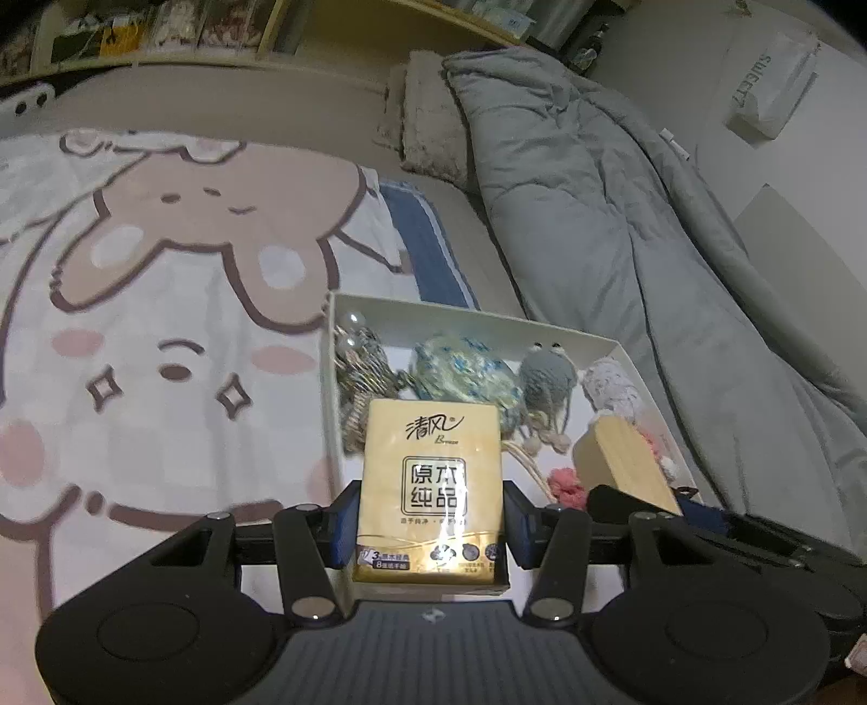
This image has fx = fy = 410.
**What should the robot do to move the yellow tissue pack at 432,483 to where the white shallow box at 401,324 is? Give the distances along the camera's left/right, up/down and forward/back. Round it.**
Left: 2 centimeters, up: 9 centimeters, forward: 19 centimeters

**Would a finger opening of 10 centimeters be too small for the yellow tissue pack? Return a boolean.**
False

